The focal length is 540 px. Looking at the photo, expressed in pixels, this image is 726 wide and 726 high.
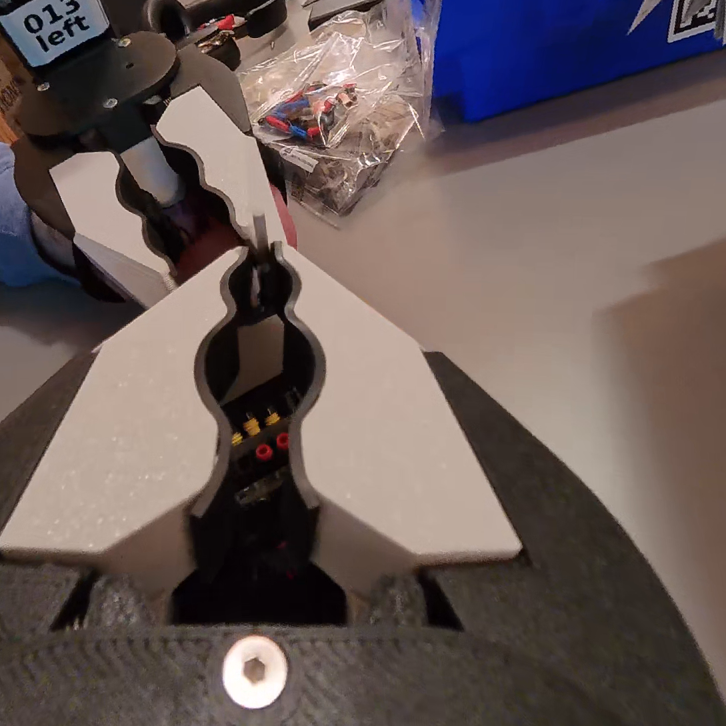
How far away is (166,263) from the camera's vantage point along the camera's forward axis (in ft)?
0.506

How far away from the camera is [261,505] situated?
18.3 cm

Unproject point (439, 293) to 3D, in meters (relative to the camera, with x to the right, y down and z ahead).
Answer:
(0.034, -0.036, 0.270)

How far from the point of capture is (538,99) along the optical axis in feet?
1.150

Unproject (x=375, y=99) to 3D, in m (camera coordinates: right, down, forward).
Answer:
(0.006, -0.183, 0.359)

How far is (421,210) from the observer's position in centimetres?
31.4

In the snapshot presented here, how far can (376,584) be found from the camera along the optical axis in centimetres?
7.3

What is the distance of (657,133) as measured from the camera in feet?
1.021

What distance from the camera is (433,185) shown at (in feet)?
1.071

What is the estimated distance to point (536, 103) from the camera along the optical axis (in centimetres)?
35.8

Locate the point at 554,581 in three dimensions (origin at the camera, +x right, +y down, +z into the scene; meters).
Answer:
(0.020, 0.024, 0.070)

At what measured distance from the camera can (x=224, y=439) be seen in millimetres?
77
